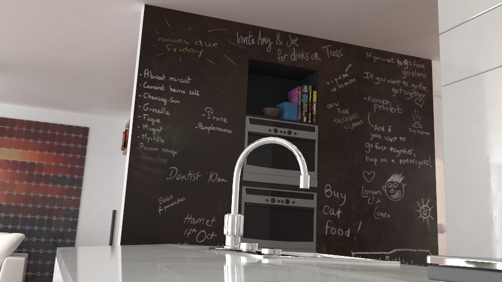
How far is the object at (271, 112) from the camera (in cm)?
382.2
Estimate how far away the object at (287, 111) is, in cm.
390.7
